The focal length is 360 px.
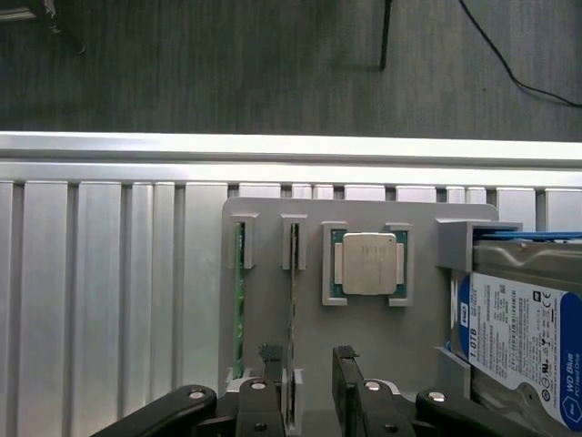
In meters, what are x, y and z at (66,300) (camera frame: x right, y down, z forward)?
(-0.166, 0.058, 0.263)

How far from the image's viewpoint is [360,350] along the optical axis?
0.26 meters

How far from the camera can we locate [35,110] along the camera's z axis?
107.7 cm

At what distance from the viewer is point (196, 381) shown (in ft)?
0.86

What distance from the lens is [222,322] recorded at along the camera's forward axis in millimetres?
260

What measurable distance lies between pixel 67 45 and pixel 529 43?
1.49 metres

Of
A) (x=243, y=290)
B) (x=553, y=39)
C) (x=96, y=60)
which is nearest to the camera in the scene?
(x=243, y=290)

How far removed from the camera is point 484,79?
1.17 metres

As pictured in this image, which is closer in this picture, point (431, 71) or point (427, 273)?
point (427, 273)

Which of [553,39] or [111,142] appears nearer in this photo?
[111,142]

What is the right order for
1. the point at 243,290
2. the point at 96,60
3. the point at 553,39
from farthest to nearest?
the point at 553,39 → the point at 96,60 → the point at 243,290

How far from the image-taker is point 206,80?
3.640 feet

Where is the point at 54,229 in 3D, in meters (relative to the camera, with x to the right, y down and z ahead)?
(-0.176, 0.005, 0.264)

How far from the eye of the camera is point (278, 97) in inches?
44.14

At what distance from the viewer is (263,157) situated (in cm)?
27.4

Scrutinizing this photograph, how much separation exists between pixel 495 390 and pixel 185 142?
261 millimetres

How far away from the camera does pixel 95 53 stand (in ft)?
3.59

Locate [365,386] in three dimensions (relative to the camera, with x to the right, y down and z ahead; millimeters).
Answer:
(22, 49, 106)

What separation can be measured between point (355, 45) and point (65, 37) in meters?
0.87

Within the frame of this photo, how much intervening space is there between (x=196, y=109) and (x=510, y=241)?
1.06 metres

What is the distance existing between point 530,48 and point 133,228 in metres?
1.42

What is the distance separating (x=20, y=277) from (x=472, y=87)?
1.29 metres
